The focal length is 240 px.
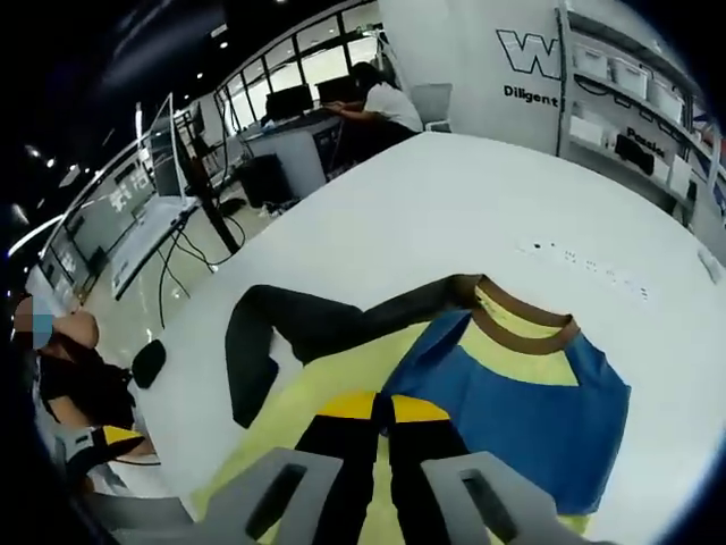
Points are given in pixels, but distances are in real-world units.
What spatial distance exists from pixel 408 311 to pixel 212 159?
15.846ft

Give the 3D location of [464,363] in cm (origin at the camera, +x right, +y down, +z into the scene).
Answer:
(8.3, 7.5, 20.8)

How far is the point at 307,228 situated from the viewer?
421 mm

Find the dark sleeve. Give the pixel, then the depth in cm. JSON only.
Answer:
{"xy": [305, 325], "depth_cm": 25.1}

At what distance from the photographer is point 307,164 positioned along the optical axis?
5.966 feet

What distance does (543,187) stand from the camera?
42.5 cm

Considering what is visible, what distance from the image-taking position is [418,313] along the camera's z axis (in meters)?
0.249

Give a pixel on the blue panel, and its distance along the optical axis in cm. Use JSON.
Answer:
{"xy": [523, 409], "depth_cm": 16.7}

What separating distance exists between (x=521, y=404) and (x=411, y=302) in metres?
0.155

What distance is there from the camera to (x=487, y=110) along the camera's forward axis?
168.3cm

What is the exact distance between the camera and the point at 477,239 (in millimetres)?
333

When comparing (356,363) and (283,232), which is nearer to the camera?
(356,363)

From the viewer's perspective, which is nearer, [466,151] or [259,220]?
[466,151]

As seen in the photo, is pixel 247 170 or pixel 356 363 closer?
pixel 356 363

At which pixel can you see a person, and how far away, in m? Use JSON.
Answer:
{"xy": [380, 102], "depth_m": 1.414}

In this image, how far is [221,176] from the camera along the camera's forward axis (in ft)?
9.985

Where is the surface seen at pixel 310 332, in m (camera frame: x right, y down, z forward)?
(-0.072, 0.051, 0.249)

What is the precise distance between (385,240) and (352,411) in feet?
0.985

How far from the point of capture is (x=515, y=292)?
260 millimetres

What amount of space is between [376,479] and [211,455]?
191 mm
